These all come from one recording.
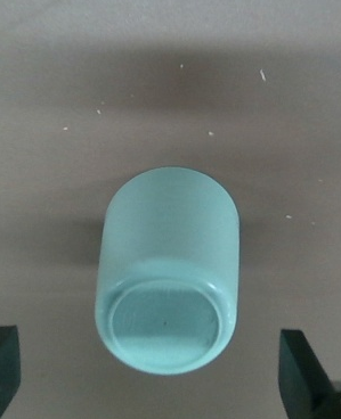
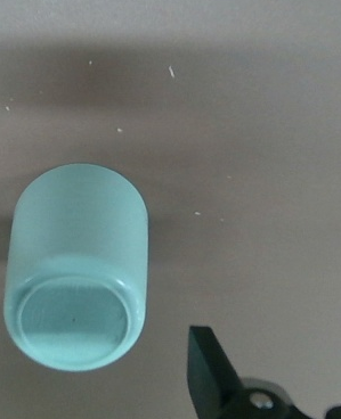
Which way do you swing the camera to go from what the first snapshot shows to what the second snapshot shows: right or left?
Right.
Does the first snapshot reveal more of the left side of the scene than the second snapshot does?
Yes.
